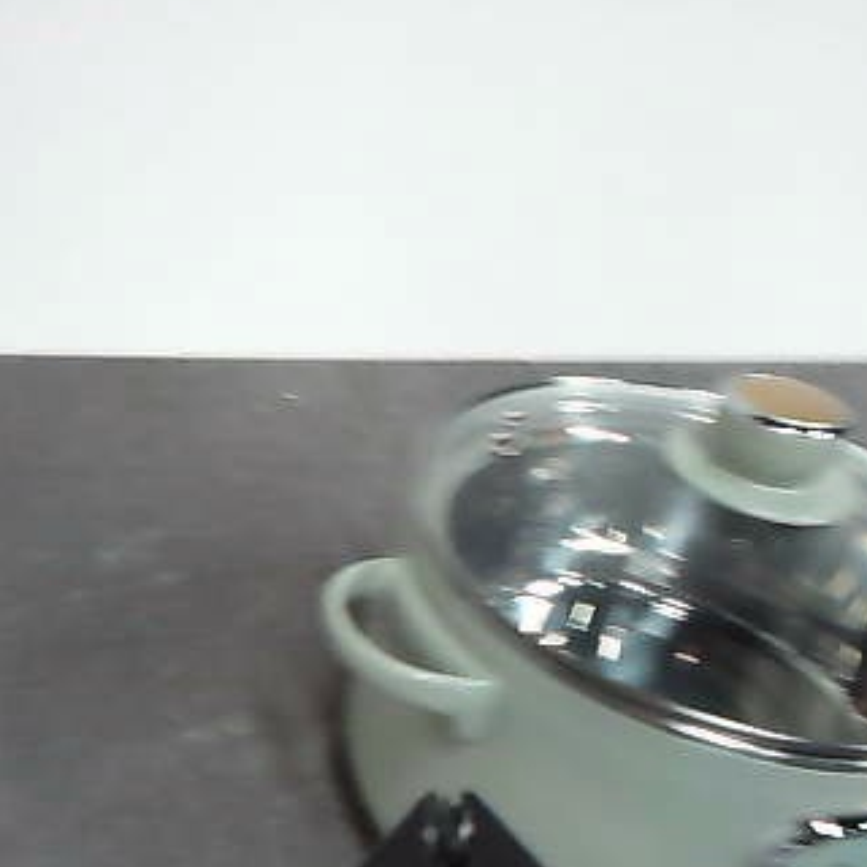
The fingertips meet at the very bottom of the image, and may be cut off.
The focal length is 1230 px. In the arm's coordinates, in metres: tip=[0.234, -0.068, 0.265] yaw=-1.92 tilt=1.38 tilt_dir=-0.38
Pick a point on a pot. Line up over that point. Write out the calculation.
Pot: pixel (703, 724)
Spot straight below the gripper: below the image
Offset right in the image ~ 0.095 m
Offset up in the image ~ 0.181 m
Image right, in the arm's axes = (cos(yaw), sin(yaw)) = (cos(-1.92), sin(-1.92)) = (-0.342, -0.940)
Image up, in the arm's axes = (-sin(yaw), cos(yaw)) = (0.940, -0.342)
Move = offset right * image right + offset up * image up = 0.095 * (-0.342, -0.940) + 0.181 * (0.940, -0.342) = (0.138, -0.151) m
New position = tip + move = (0.234, -0.068) + (0.138, -0.151) = (0.372, -0.219) m
Distance to move = sqrt(0.138**2 + (-0.151)**2) = 0.205 m
Already lined up (within 0.02 m)? 0.205 >= 0.02, so no
